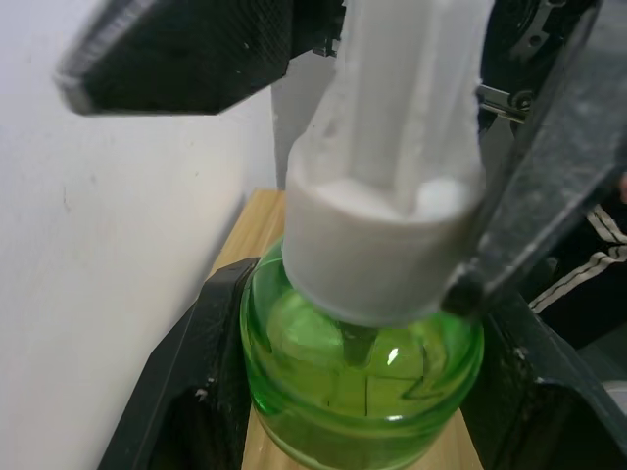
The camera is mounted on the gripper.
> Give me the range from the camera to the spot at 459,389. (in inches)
It's 2.5in away.
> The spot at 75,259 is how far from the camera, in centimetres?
28.4cm or so.
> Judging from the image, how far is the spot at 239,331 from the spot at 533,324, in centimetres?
roughly 5.0cm
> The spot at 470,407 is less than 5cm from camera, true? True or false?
False.
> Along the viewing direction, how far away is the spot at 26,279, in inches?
Approximately 9.6in.
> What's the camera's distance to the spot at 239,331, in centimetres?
It's 6.7cm away.
